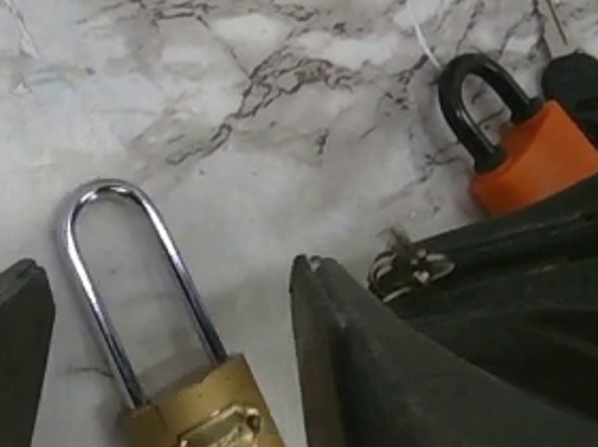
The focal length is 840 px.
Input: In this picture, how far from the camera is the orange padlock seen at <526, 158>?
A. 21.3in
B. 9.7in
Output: B. 9.7in
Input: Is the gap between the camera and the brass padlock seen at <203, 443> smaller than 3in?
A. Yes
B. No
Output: B. No
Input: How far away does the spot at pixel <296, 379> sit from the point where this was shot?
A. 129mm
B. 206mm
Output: B. 206mm
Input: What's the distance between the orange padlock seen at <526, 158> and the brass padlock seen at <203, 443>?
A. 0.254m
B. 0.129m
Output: B. 0.129m
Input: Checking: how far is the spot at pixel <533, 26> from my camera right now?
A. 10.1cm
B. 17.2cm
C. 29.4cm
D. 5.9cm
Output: C. 29.4cm
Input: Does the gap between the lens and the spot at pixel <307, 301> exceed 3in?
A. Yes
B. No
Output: A. Yes
